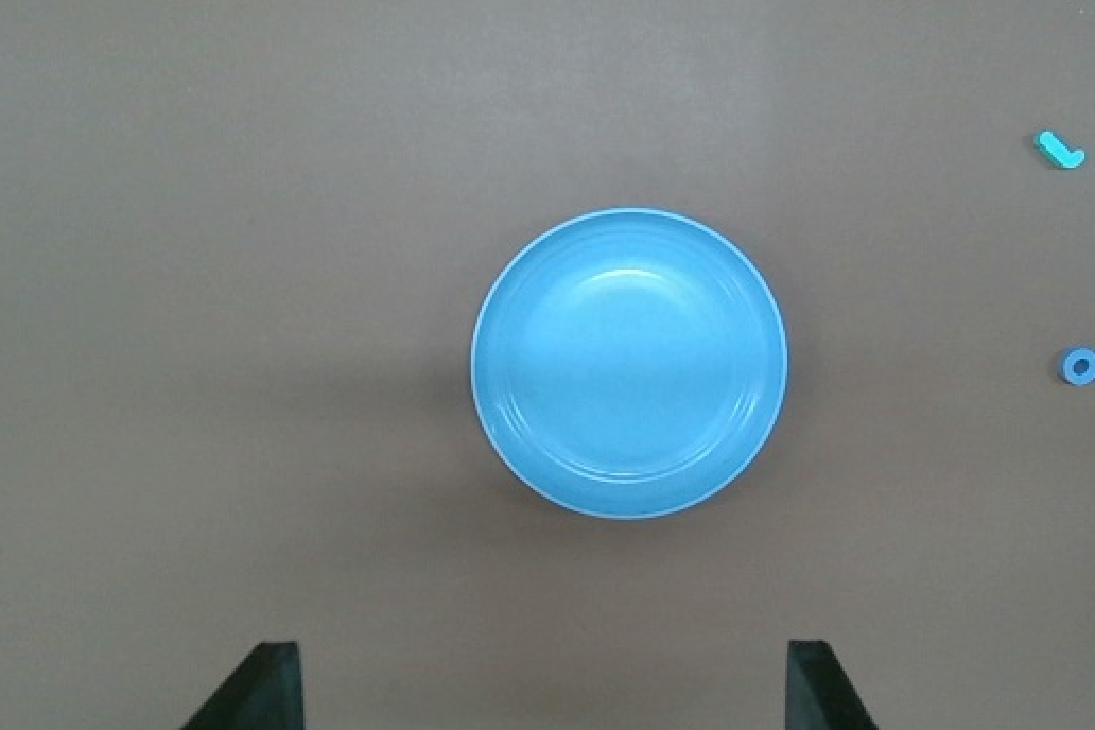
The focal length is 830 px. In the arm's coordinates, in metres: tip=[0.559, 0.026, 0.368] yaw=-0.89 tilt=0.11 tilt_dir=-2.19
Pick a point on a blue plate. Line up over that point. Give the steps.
Blue plate: at (627, 355)
Spot straight below the gripper: (564, 332)
Offset right in the picture ≈ 0.039 m
Offset up in the picture ≈ -0.016 m
Picture right, in the arm's axes = (cos(yaw), sin(yaw)) = (cos(-0.89), sin(-0.89)) = (0.629, -0.777)
Picture up, in the arm's axes = (-sin(yaw), cos(yaw)) = (0.777, 0.629)
Move = offset right * picture right + offset up * picture up = 0.039 * (0.629, -0.777) + (-0.016) * (0.777, 0.629) = (0.012, -0.040) m
Target = tip + move = (0.559, 0.026) + (0.012, -0.040) = (0.571, -0.014) m
Length of the move = sqrt(0.012^2 + (-0.040)^2) = 0.042 m
Lined up before the move (within 0.02 m)? 0.042 >= 0.02, so no
